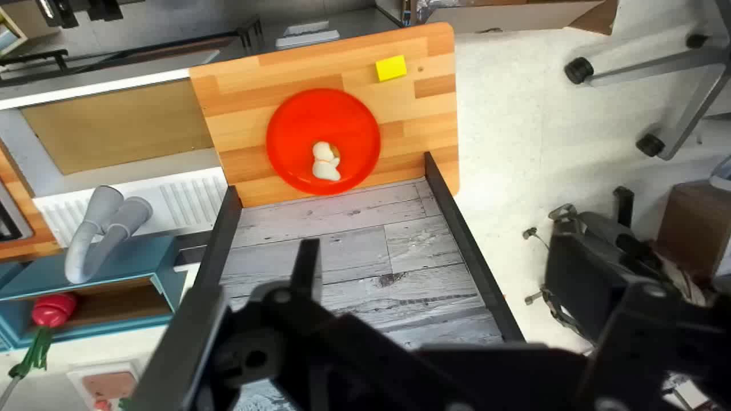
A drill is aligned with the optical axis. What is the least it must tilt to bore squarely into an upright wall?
60 deg
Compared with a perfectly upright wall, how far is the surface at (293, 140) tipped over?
88 deg
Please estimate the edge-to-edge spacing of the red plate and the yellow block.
1.8 in
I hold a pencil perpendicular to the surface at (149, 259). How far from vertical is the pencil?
88 deg
